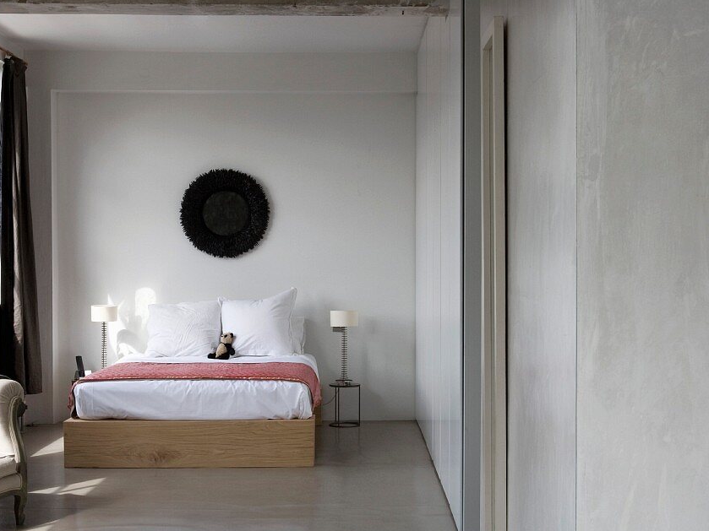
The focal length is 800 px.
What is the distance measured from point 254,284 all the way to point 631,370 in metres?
5.48

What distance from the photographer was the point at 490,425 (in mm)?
2710

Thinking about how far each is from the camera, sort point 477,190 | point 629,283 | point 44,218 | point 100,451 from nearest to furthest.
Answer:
point 629,283 → point 477,190 → point 100,451 → point 44,218

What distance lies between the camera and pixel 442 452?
4.85 metres

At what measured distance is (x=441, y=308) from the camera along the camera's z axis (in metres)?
4.87

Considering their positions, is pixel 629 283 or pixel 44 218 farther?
pixel 44 218

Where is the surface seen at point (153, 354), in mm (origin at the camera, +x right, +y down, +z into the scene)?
(-1609, 717, 6406)

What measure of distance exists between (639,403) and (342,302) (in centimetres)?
535

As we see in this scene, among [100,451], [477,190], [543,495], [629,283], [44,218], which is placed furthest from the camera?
[44,218]

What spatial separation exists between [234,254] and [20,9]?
3057mm

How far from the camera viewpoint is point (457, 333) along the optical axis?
13.5 feet

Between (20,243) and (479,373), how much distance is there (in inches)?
158

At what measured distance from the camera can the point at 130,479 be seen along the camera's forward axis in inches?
201

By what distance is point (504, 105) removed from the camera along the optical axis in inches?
99.7

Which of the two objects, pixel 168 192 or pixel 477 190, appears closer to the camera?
pixel 477 190

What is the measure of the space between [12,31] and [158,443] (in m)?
3.35

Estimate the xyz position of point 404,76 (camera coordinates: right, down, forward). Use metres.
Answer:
(0.42, -1.61, 6.78)

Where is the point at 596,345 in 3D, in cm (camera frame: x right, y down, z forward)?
(51, 17, 168)

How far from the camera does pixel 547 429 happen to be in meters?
1.96

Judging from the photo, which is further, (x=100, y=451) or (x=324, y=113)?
(x=324, y=113)

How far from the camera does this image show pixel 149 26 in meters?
5.98

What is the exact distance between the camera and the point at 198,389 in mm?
5389

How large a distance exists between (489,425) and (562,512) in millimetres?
899
